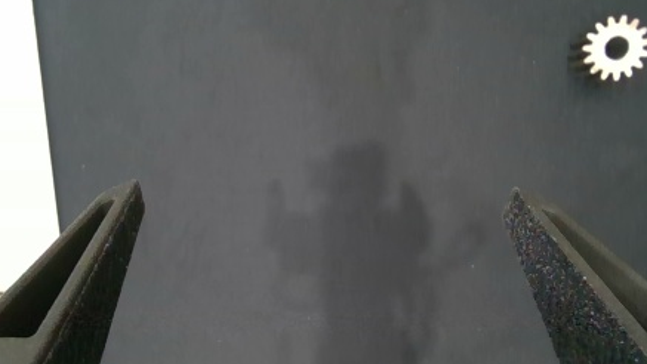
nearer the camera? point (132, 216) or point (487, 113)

point (132, 216)

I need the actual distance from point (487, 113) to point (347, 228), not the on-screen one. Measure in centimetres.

14.1

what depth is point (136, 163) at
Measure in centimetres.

40.3

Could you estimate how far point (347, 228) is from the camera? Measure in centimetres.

39.9

